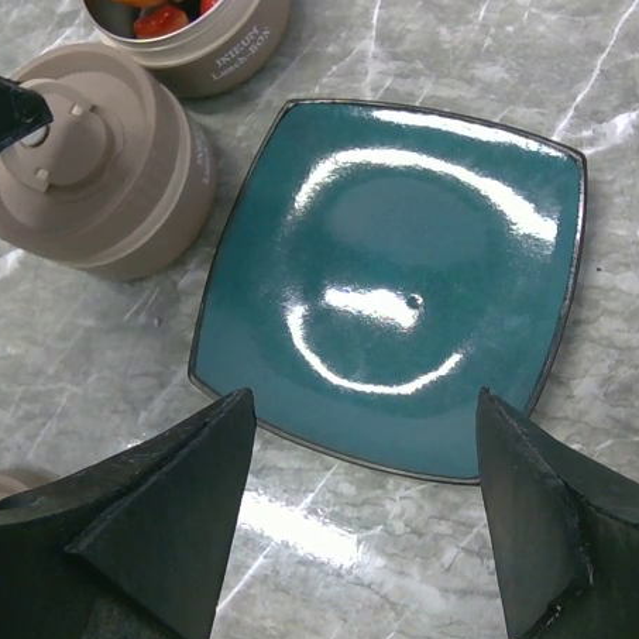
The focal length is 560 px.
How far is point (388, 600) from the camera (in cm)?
27.5
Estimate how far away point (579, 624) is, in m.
0.072
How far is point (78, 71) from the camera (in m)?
0.295
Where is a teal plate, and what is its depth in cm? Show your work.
Location: (385, 212)
Edges: (338, 455), (443, 113)
Size in the image = √((443 − 338)² + (455 − 113)²) = 358 px
Physical size ≈ 18.5 cm
Distance = focal length × physical size / size in the image = 560 × 18.5 / 358 = 28.9 cm
